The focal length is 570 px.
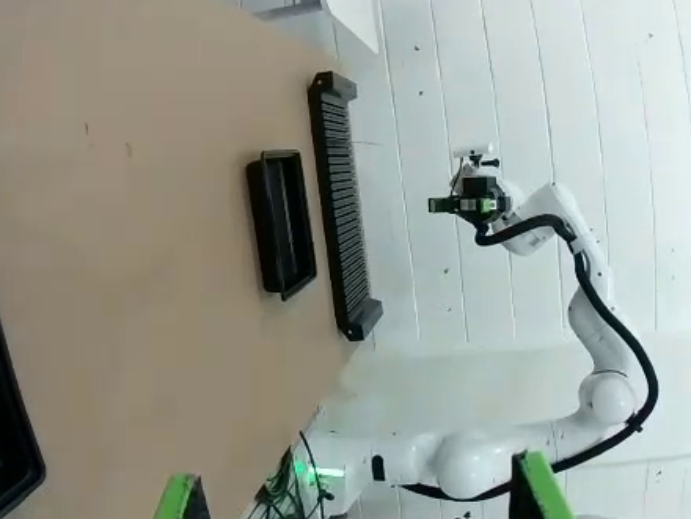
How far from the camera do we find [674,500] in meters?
1.992

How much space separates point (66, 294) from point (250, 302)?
31.6 centimetres

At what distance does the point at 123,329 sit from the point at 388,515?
7.073 ft

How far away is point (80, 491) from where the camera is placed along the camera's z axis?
358 mm

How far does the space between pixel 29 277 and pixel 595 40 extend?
6.585ft

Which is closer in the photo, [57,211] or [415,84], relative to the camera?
[57,211]

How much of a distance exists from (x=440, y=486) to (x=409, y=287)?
45.40 inches

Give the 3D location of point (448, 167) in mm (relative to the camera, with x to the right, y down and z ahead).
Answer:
(375, -340, 2050)

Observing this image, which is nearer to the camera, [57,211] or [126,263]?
[57,211]

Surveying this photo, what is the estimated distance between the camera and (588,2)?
5.883ft

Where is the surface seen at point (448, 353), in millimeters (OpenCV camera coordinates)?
(398, 360, 2157)

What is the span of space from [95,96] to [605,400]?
0.890 metres

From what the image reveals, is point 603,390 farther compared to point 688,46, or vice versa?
point 688,46

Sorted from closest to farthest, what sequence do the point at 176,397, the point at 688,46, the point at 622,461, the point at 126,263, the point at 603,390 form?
the point at 126,263 < the point at 176,397 < the point at 603,390 < the point at 688,46 < the point at 622,461

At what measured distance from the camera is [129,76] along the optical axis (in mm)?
467

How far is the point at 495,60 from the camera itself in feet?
6.332

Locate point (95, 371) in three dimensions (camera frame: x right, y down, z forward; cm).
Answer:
(-19.1, 8.2, 39.7)

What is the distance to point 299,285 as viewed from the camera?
781mm

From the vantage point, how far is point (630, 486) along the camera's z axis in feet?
6.690

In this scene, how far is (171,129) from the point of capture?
534mm

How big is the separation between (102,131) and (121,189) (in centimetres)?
5.2

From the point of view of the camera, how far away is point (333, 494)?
1.135 metres

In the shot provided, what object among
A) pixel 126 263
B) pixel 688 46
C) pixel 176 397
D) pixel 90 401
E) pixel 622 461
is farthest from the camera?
pixel 622 461
